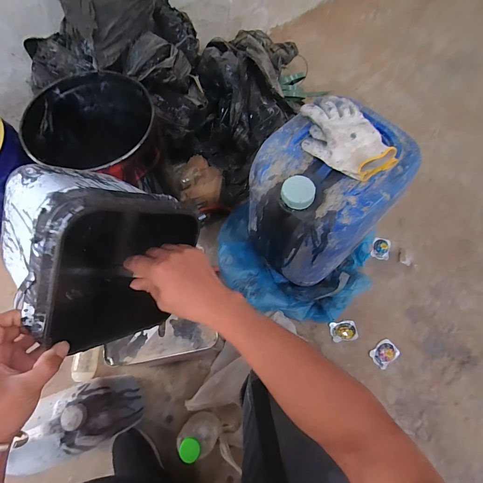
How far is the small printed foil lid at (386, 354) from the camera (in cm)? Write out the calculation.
Endpoints: (373, 363), (394, 344)
Physical span ≈ 7.7 cm
Span in pixels = √((394 − 373)² + (363 − 344)²) = 28 px
Focal length ≈ 290 px
Depth = focal length × physical span ÷ span in pixels = 290 × 7.7 ÷ 28 = 79.8 cm
